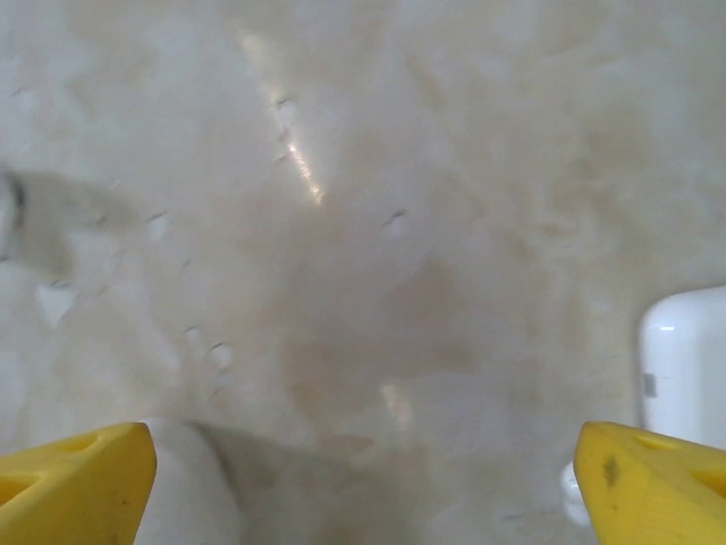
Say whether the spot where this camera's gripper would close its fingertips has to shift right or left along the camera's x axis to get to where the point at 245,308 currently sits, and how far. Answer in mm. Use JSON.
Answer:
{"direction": "left", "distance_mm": 40}

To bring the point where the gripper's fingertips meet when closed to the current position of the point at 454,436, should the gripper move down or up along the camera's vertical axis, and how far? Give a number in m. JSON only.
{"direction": "down", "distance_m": 0.021}

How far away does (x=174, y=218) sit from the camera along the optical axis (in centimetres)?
14.4

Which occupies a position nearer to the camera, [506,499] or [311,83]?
[311,83]

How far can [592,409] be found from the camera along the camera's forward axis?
0.160 m

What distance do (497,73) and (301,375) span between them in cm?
12.0

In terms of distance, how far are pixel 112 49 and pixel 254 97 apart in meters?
0.045

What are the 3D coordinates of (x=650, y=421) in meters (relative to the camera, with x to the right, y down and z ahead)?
(0.100, 0.050, 0.154)

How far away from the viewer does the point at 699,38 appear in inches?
5.79

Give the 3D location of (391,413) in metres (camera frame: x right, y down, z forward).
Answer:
(0.010, 0.048, 0.156)

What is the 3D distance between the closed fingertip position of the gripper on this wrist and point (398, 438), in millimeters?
69

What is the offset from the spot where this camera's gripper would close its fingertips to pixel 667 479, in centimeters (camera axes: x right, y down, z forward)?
(4.6, -0.4, -2.6)

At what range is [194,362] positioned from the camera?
15.0 centimetres

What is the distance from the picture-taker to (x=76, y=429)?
150 millimetres

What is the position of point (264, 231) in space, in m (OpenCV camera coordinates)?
(-0.032, -0.015, 0.147)

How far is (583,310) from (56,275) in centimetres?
17.8

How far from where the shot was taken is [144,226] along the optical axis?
0.144m

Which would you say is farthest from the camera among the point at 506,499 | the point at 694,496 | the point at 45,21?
the point at 506,499

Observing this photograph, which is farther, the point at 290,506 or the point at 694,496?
the point at 290,506

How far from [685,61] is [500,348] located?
0.114 metres

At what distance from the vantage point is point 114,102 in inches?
5.47

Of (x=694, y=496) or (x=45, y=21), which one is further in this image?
(x=45, y=21)

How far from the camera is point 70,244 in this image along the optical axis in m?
0.143

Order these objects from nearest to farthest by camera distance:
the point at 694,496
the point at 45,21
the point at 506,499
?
the point at 694,496 → the point at 45,21 → the point at 506,499

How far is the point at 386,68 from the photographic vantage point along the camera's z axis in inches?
5.62

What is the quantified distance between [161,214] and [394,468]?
118mm

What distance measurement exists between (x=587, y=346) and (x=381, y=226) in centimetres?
8.5
